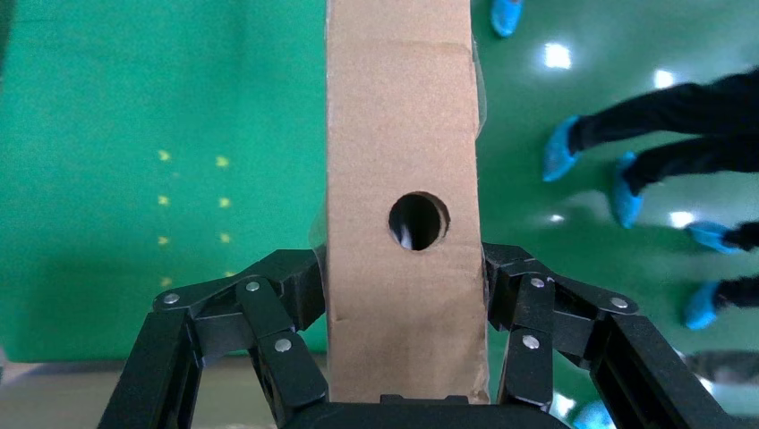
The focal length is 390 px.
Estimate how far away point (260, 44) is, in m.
0.559
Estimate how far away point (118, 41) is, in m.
0.505
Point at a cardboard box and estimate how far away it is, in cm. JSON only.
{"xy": [406, 316], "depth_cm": 12.2}
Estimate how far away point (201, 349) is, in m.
0.105
